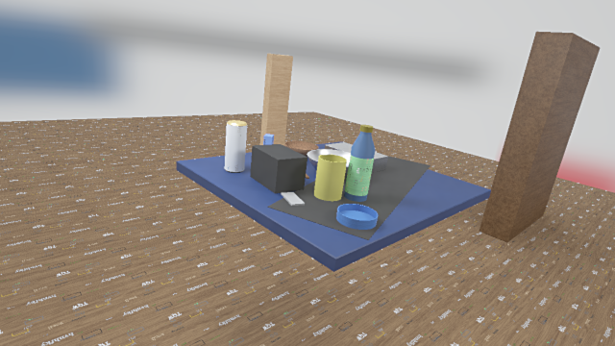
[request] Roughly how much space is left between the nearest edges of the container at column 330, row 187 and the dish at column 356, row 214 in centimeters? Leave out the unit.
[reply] 6.3
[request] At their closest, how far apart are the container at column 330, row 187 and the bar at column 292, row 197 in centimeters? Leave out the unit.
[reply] 4.8
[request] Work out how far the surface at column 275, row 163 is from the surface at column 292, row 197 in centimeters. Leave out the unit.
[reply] 8.8
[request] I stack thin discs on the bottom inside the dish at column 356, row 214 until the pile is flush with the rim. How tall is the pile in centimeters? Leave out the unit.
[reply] 1.5
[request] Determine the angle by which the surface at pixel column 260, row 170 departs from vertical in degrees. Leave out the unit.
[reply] 0
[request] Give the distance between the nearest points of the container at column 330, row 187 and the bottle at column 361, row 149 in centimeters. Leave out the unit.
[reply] 0.8
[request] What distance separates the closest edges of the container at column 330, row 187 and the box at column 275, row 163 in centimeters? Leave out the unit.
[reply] 3.0
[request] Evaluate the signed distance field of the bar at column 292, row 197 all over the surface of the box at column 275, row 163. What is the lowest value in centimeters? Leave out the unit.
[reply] 0.7
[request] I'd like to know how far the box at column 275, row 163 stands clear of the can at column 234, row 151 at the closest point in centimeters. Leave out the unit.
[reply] 3.7
